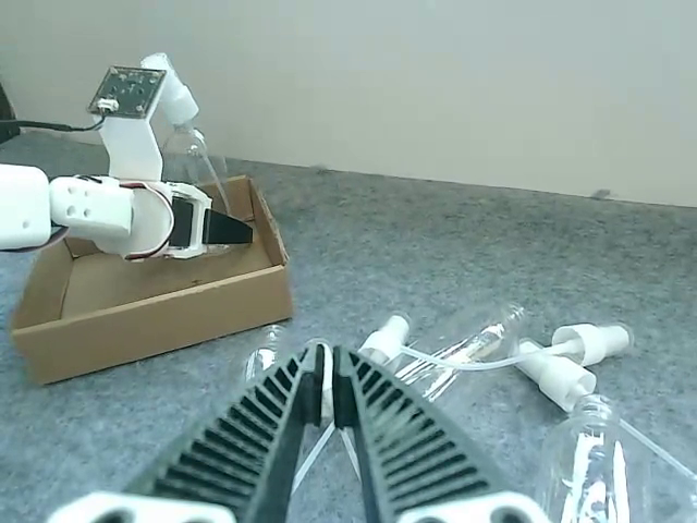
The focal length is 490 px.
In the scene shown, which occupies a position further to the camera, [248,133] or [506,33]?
[248,133]

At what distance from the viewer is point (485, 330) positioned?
0.303 meters

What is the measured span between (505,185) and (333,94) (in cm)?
18.6

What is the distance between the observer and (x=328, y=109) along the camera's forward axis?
19.08 inches

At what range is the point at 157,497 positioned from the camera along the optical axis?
77mm

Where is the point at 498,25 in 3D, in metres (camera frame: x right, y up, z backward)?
(0.108, 0.186, -0.387)

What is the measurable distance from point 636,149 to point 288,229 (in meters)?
0.294

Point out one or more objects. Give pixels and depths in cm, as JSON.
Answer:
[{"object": "pale wall", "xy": [457, 88], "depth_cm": 42.6}, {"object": "box", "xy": [154, 311], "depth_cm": 28.4}]

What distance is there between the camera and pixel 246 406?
4.13 inches

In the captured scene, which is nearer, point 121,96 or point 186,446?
point 186,446

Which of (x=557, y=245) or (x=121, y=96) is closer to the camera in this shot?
(x=121, y=96)

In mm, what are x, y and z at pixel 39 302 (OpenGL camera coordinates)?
(-207, -26, -316)

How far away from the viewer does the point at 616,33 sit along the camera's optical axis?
1.180 ft

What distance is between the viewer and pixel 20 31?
584 millimetres

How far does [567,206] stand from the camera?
42.0 centimetres

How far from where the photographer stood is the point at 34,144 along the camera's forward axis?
65.1 centimetres

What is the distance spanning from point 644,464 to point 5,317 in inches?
15.86

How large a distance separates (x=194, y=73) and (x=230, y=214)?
19.8 cm
